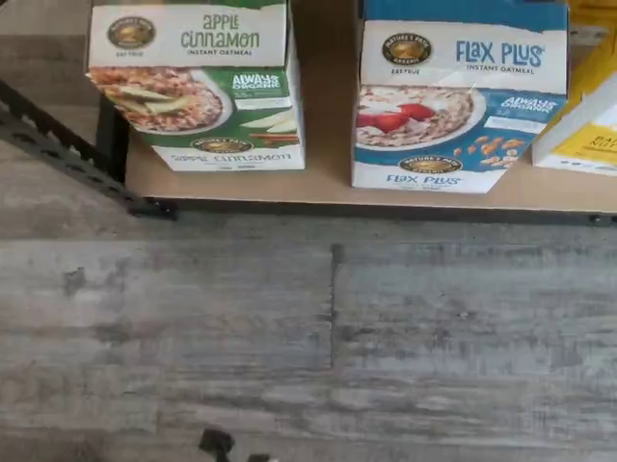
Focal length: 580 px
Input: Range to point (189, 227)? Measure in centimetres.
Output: About 63.4 cm from the camera.
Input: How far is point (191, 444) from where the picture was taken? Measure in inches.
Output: I'd say 23.7 in.
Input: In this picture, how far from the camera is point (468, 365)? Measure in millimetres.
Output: Roughly 597 mm from the viewpoint.
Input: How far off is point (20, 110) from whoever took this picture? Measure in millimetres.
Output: Close to 395 mm.
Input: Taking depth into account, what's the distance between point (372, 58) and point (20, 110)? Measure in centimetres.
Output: Close to 23.8 cm.
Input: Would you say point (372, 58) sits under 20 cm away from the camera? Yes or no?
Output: No
